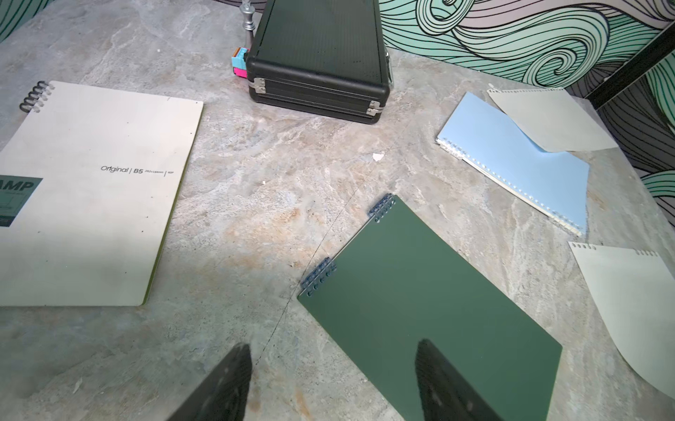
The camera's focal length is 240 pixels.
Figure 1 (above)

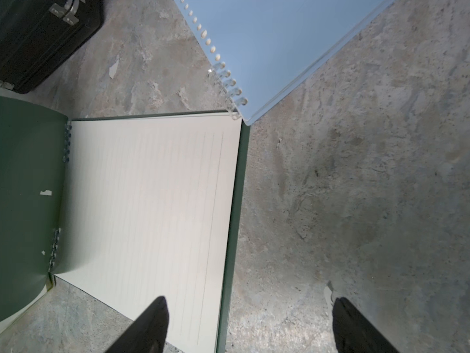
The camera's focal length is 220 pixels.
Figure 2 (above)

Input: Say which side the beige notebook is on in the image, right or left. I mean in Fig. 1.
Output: left
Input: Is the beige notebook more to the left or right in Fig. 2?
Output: left
